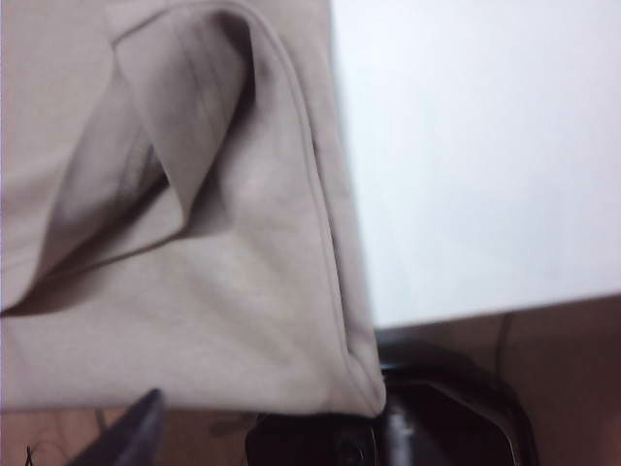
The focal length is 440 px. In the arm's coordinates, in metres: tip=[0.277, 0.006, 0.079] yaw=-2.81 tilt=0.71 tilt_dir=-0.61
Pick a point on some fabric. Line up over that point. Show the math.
Fabric: at (181, 257)
Where the gripper would land: (340, 363)
Offset right in the picture ~ -0.068 m
Offset up in the picture ~ 0.028 m
Picture right, in the arm's axes = (cos(yaw), sin(yaw)) = (cos(-2.81), sin(-2.81)) = (-0.946, -0.326)
Picture up, in the arm's axes = (-sin(yaw), cos(yaw)) = (0.326, -0.946)
Move = offset right * picture right + offset up * picture up = -0.068 * (-0.946, -0.326) + 0.028 * (0.326, -0.946) = (0.073, -0.004) m
Goal = tip + move = (0.277, 0.006) + (0.073, -0.004) = (0.350, 0.002) m
Length of the move = sqrt(0.073**2 + (-0.004)**2) = 0.073 m
Lined up before moving (within 0.02 m)? 0.073 >= 0.02, so no
